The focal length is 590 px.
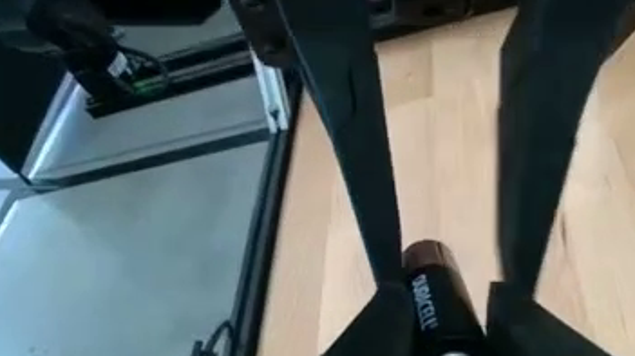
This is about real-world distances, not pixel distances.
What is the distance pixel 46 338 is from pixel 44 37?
137.6cm

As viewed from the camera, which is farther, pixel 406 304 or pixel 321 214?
pixel 321 214

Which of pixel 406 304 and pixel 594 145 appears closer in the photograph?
pixel 406 304

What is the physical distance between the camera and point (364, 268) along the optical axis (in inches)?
17.78

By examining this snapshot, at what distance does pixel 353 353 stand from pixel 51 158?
8.892ft

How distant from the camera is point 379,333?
80mm

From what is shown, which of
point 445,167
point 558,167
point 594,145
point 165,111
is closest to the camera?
point 558,167

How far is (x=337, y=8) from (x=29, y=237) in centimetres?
235.1

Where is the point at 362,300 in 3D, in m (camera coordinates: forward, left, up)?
(0.431, -0.034, -0.091)

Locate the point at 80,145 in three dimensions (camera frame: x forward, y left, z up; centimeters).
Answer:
(254.1, 94.9, 12.7)

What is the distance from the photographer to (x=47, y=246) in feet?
7.021

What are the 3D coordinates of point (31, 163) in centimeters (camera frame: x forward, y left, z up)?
(254.1, 113.9, 5.2)

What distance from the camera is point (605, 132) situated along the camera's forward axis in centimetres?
44.2

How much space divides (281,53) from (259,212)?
1.299ft

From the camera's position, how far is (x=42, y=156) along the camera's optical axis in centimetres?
259.6

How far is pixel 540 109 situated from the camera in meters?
0.115

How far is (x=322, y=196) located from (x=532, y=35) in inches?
16.22

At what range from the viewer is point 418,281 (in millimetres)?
112

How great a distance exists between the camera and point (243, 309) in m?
0.470

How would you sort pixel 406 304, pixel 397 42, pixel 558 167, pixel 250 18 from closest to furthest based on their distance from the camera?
pixel 406 304
pixel 558 167
pixel 250 18
pixel 397 42

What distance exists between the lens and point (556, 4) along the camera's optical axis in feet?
0.371

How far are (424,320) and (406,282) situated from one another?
16mm

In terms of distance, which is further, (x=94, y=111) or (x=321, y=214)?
(x=94, y=111)
